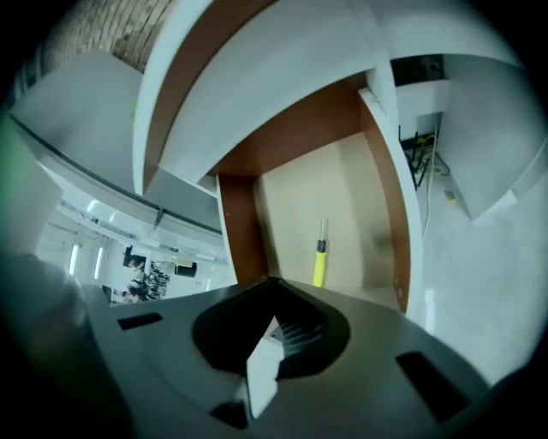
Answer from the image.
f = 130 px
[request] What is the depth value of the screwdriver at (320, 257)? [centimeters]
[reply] Looks like 22 centimeters.
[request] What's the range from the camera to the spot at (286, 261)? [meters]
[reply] It's roughly 0.28 meters from the lens.
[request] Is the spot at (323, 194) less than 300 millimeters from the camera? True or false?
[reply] True
